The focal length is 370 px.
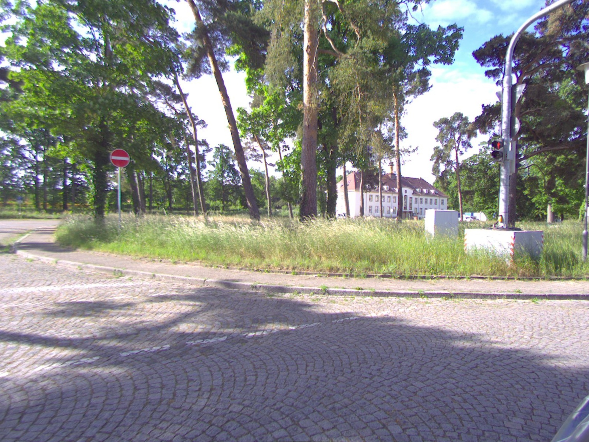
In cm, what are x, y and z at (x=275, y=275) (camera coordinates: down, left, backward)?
(123, 44, -865)

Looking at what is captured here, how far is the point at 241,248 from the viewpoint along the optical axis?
10033 millimetres

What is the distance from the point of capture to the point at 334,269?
8.87 meters

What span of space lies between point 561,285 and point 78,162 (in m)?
20.3

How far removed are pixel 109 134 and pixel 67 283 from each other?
10786mm

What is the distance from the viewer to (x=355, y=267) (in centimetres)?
886

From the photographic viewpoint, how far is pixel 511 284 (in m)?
7.86

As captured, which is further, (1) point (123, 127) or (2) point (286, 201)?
(2) point (286, 201)

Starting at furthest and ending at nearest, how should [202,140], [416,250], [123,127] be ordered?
[202,140]
[123,127]
[416,250]

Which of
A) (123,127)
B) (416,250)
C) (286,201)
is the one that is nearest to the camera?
(416,250)

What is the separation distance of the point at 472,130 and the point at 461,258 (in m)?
18.5

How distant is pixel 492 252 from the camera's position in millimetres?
9024

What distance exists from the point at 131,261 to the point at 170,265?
4.15 feet

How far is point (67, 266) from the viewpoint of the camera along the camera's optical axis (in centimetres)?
1006

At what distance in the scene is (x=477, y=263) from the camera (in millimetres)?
8970

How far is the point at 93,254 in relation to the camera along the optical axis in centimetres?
1174

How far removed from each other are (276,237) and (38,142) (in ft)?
274

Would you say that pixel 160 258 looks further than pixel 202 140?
No

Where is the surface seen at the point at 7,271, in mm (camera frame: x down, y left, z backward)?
(1155, 6781, -8838)

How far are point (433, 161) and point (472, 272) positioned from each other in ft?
220

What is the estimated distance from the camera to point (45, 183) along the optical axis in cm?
7344

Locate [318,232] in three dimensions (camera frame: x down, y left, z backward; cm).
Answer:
(30, -67, -977)

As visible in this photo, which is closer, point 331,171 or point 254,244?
point 254,244
